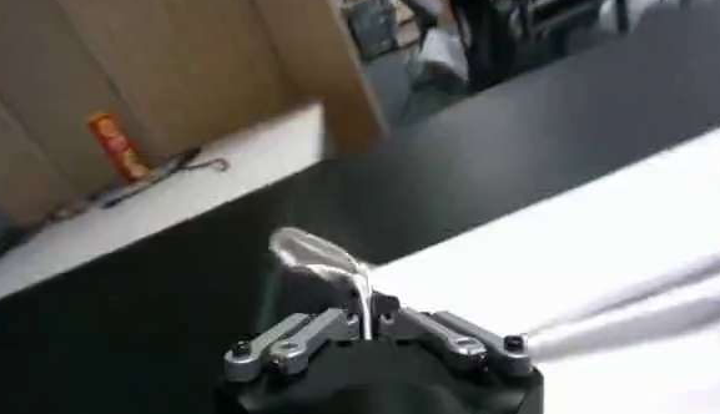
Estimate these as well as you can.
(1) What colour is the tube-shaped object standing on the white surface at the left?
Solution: It is mostly red, with some orange and yellow.
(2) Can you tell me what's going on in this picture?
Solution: A robot gripper holds a pale piece of fabric-like material above a dark surface with white material on it, with a cluttered room in the background.
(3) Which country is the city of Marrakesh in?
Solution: Marrakesh is in Morocco.
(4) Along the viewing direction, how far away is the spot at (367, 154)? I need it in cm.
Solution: Its depth is about 59.2 centimetres.
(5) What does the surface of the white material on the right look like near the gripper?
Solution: Wrinkled, with long folds
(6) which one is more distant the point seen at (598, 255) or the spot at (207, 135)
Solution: The spot at (207, 135), it's more distant.
